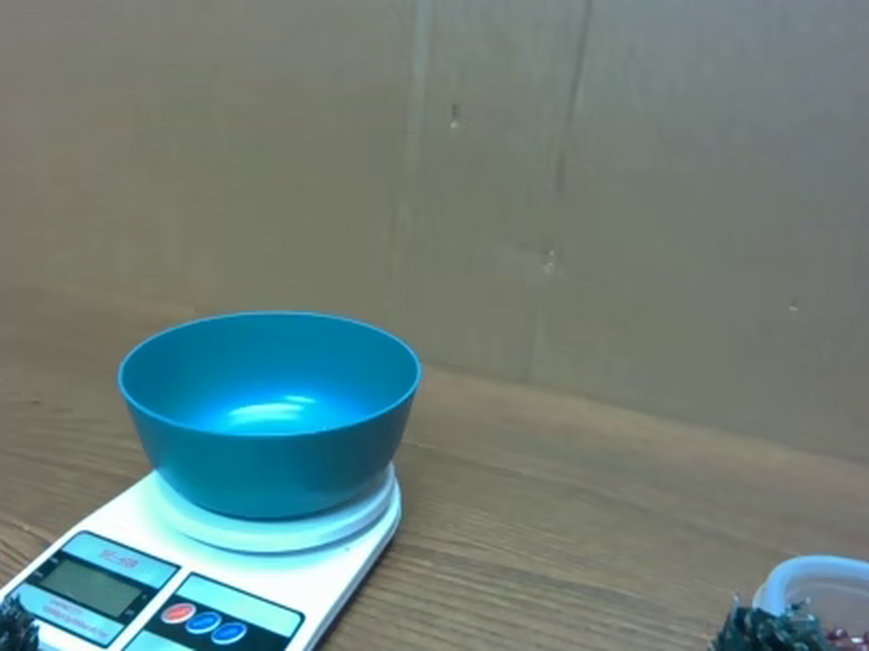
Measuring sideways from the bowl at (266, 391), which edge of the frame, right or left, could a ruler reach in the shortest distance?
Left
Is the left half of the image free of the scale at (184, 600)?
No
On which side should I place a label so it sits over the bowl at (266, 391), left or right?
Left
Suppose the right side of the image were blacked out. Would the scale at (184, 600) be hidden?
No
